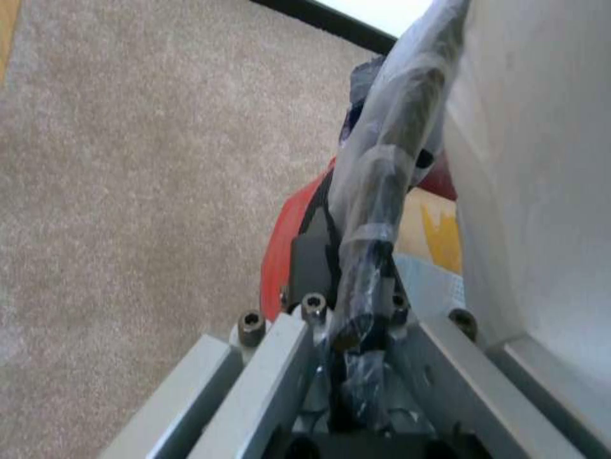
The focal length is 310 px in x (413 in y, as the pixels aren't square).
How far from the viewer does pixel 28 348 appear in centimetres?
33.3

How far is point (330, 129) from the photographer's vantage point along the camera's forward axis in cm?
69.1

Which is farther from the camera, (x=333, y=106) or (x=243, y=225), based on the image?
(x=333, y=106)

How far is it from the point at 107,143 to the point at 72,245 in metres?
0.127

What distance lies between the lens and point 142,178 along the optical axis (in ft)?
1.499

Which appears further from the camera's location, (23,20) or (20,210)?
(23,20)

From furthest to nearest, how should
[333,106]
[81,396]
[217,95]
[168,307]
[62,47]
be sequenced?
[333,106]
[217,95]
[62,47]
[168,307]
[81,396]

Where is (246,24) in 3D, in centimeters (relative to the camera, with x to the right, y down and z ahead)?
(-12.9, -34.0, 68.9)

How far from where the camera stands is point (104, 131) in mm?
453

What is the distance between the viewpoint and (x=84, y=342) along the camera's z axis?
0.357 metres

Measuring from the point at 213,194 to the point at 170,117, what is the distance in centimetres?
12.4

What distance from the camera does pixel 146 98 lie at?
0.506 meters

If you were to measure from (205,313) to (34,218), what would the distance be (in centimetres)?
22.3

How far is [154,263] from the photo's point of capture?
1.392 ft

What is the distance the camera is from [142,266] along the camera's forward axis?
1.360 ft

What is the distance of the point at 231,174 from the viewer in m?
0.533

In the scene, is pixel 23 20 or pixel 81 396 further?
pixel 23 20

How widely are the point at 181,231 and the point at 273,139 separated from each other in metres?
0.231

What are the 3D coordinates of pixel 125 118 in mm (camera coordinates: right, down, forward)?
(-276, -126, 476)

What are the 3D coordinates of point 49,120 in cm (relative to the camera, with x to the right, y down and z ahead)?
(-34.8, -11.1, 42.1)

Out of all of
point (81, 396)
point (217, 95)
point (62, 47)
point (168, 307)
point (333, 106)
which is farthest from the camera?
point (333, 106)

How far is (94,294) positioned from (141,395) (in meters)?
0.110

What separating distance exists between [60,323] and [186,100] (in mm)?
322
